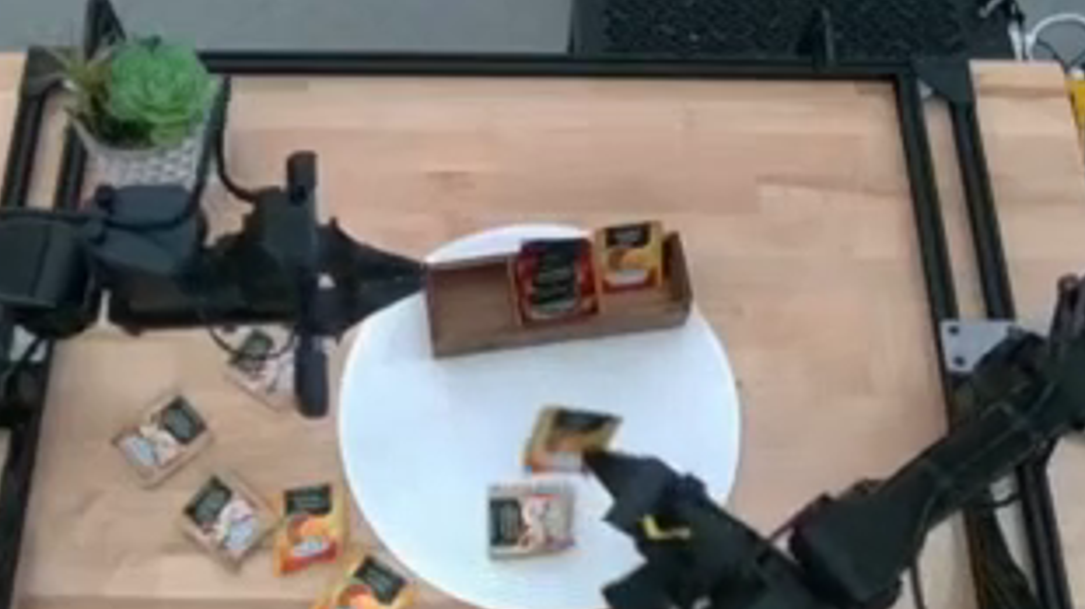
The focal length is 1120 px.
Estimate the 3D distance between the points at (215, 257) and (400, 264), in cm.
12.5
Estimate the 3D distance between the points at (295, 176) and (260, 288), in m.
0.10
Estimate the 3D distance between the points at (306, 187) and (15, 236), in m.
0.19
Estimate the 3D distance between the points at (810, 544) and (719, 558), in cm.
7.4
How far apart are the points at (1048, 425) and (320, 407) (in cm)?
44.1
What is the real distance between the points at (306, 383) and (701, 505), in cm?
30.4
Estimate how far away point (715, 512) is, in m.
0.80
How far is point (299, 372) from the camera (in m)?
0.71
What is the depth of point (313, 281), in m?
0.77
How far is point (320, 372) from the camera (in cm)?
71.1
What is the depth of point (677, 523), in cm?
79.5
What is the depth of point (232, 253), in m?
0.74
